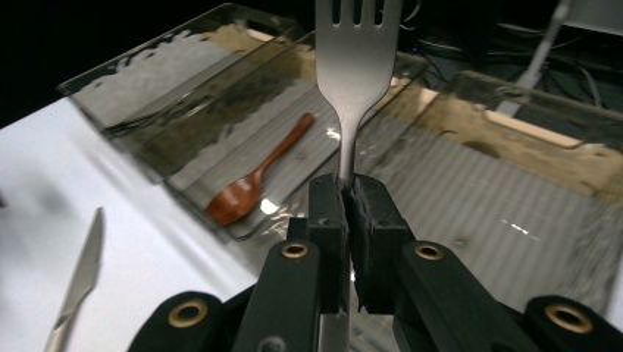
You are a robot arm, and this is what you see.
### Which object lies further away from the lens, pixel x=27, y=77 or pixel x=351, y=41?
pixel x=27, y=77

### Please determine how far apart pixel x=27, y=77 and pixel x=609, y=167 are. Answer in cm. Just the number.
78.2

### Can you tell how far pixel x=132, y=140 is from the camera, in cm? Just the number.
30.8

### Pixel x=609, y=167 and pixel x=271, y=123: which is further from the camera?
pixel x=271, y=123

